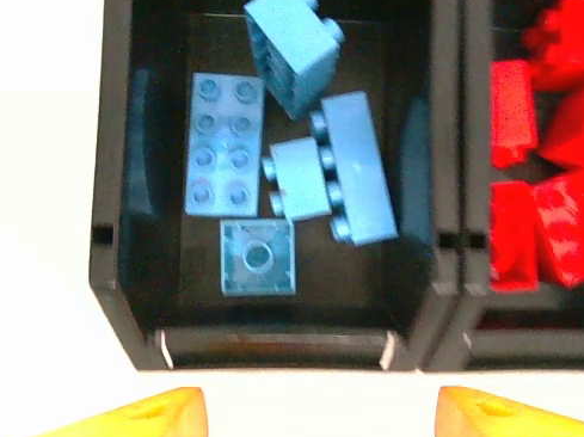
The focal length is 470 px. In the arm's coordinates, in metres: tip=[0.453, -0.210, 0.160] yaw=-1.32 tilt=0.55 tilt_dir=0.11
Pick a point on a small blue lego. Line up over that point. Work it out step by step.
Small blue lego: at (295, 45)
Where the gripper would land: (299, 344)
Gap right in the image ≈ -0.002 m
Gap up in the image ≈ 0.110 m
Image right, in the arm's axes = (cos(yaw), sin(yaw)) = (cos(-1.32), sin(-1.32)) = (0.248, -0.969)
Image up, in the arm's axes = (-sin(yaw), cos(yaw)) = (0.969, 0.248)
Move = gap right × image right + gap up × image up = -0.002 × (0.248, -0.969) + 0.110 × (0.969, 0.248) = (0.106, 0.029) m
Goal = tip + move = (0.453, -0.210) + (0.106, 0.029) = (0.559, -0.181) m
Distance to move = √(0.106² + 0.029²) = 0.110 m
Lined up before the move (within 0.02 m)? 0.110 ≥ 0.02, so no
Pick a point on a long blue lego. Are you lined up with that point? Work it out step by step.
Long blue lego: at (343, 123)
Where the gripper would land: (299, 344)
Gap right in the image ≈ 0.020 m
Gap up in the image ≈ 0.093 m
Image right, in the arm's axes = (cos(yaw), sin(yaw)) = (cos(-1.32), sin(-1.32)) = (0.248, -0.969)
Image up, in the arm's axes = (-sin(yaw), cos(yaw)) = (0.969, 0.248)
Move = gap right × image right + gap up × image up = 0.020 × (0.248, -0.969) + 0.093 × (0.969, 0.248) = (0.095, 0.004) m
Goal = tip + move = (0.453, -0.210) + (0.095, 0.004) = (0.548, -0.206) m
Distance to move = √(0.095² + 0.004²) = 0.095 m
Lined up (within 0.02 m)? 0.095 ≥ 0.02, so no
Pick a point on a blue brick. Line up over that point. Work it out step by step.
Blue brick: at (226, 102)
Where the gripper would land: (299, 344)
Gap right in the image ≈ -0.032 m
Gap up in the image ≈ 0.106 m
Image right, in the arm's axes = (cos(yaw), sin(yaw)) = (cos(-1.32), sin(-1.32)) = (0.248, -0.969)
Image up, in the arm's axes = (-sin(yaw), cos(yaw)) = (0.969, 0.248)
Move = gap right × image right + gap up × image up = -0.032 × (0.248, -0.969) + 0.106 × (0.969, 0.248) = (0.095, 0.057) m
Goal = tip + move = (0.453, -0.210) + (0.095, 0.057) = (0.548, -0.153) m
Distance to move = √(0.095² + 0.057²) = 0.111 m
Lined up before the move (within 0.02 m)? 0.111 ≥ 0.02, so no
